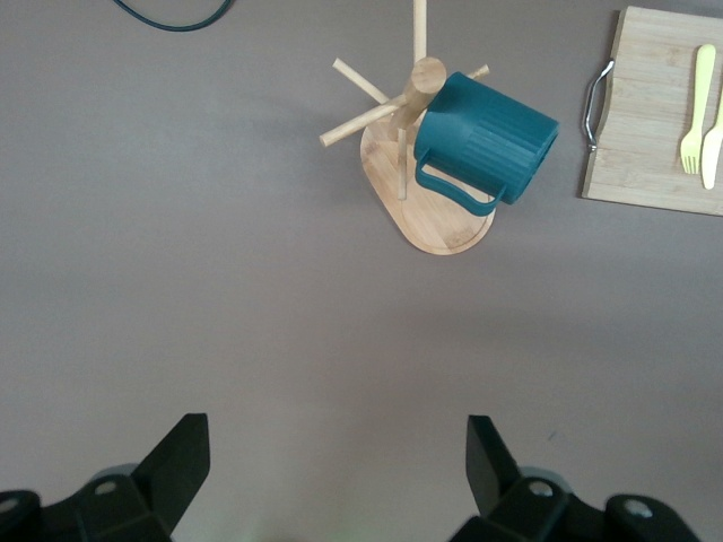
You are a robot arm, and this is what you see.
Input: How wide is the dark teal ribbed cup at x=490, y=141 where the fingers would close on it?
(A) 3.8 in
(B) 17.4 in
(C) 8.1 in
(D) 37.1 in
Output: (A)
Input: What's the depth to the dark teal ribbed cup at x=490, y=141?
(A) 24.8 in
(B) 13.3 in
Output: (B)
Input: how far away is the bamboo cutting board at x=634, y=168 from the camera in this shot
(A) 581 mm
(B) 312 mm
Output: (A)
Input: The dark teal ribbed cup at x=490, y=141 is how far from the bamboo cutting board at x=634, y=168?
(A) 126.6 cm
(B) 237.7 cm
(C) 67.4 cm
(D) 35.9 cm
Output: (D)
